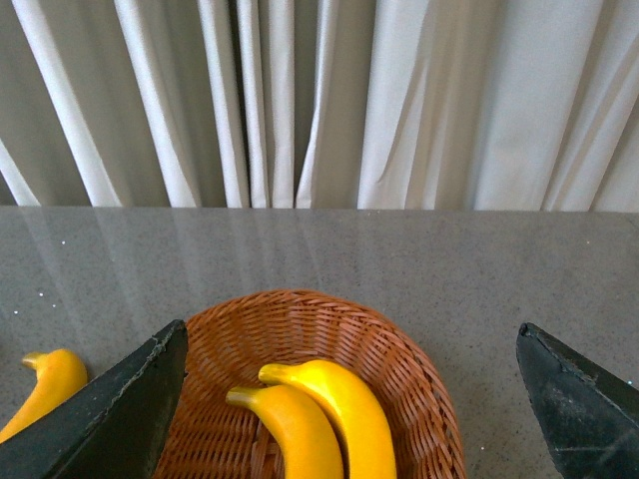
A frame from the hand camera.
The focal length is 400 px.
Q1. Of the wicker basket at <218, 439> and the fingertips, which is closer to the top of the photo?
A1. The fingertips.

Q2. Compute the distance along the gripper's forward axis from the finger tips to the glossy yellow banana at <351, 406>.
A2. 11.0 centimeters.

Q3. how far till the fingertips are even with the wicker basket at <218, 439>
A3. 11.2 centimeters.

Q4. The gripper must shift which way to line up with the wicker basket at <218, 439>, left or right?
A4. Left.

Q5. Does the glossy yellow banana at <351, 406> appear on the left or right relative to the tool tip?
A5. Right.

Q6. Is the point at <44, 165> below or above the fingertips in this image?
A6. Above.

